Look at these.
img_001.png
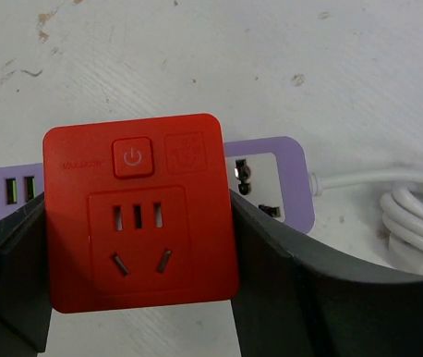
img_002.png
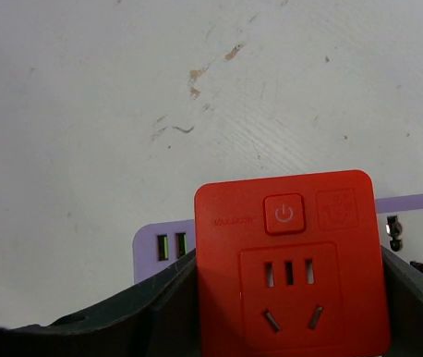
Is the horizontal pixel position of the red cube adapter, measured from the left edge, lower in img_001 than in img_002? yes
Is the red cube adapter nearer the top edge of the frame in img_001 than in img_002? yes
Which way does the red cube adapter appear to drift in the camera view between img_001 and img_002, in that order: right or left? right
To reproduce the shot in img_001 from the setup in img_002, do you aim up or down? down
